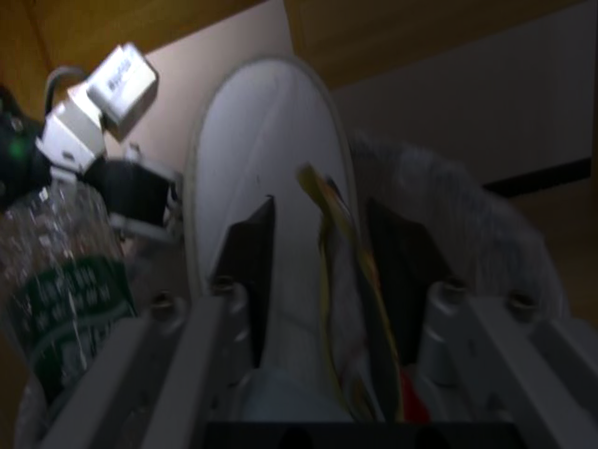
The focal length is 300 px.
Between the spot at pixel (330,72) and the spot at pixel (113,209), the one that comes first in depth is the spot at pixel (113,209).
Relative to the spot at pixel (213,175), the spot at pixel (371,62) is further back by 0.167 m.
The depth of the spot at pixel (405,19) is 0.329 m.
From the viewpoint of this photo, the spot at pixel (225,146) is 0.176 m away.
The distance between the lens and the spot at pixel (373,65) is 0.343 m.
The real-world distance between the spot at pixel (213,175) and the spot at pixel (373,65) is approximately 0.242 m.
